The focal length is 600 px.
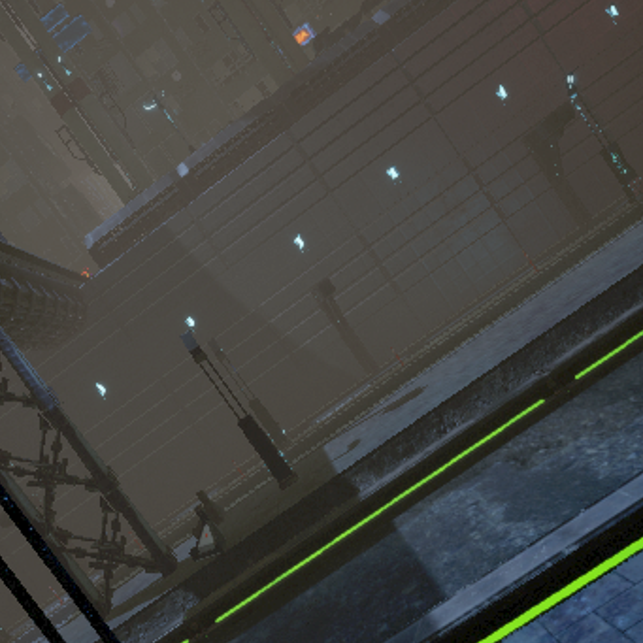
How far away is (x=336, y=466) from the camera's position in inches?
645

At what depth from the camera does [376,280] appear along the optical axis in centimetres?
3066

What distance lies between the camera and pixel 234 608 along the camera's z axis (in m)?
13.3

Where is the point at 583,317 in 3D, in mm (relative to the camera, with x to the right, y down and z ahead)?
(6402, 61, 16132)

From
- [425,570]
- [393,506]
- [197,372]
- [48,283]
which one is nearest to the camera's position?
[425,570]

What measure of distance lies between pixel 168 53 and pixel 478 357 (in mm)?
33437

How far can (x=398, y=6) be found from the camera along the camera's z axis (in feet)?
106

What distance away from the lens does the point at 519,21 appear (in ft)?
105

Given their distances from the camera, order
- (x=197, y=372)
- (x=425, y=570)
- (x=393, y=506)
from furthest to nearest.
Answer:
(x=197, y=372)
(x=393, y=506)
(x=425, y=570)

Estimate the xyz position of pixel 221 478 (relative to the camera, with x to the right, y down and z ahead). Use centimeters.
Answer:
(-512, 800, 2943)

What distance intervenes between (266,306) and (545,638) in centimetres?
2553

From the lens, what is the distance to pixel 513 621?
7196 millimetres

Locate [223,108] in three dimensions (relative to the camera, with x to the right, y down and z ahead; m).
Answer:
(-6.73, -13.66, 41.92)

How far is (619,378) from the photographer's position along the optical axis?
13404 millimetres

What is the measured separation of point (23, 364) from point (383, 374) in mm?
15492

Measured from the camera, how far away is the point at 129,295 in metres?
29.7

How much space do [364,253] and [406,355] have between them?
573cm

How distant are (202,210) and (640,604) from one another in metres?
27.6

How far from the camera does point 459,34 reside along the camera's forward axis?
31656 mm

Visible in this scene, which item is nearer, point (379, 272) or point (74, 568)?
point (74, 568)

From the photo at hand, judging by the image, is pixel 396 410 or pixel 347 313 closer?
pixel 396 410

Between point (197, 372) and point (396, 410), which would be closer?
point (396, 410)

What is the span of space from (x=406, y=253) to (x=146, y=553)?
18522mm
